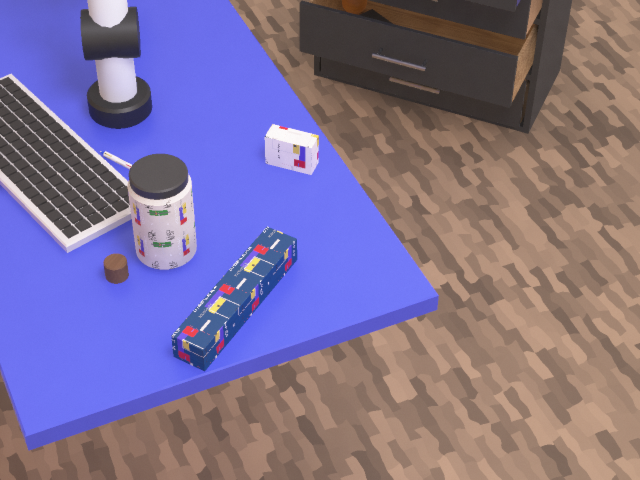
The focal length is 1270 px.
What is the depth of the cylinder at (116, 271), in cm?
157.7
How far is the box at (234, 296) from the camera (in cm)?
152.4
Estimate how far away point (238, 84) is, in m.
1.865
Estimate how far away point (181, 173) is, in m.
1.523
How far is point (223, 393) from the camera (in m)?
2.576
